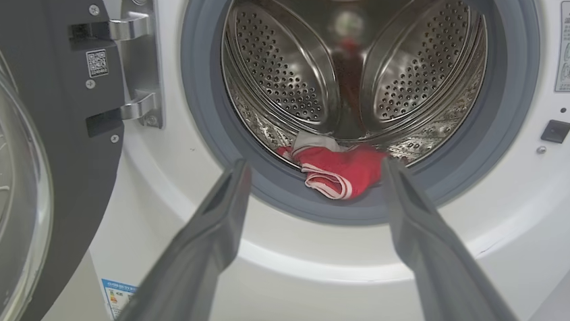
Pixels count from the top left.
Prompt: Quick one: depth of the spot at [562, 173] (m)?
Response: Looks like 0.313 m.

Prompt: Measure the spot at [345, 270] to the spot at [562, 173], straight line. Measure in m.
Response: Looks like 0.277 m.

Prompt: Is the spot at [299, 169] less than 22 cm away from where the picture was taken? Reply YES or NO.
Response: NO.

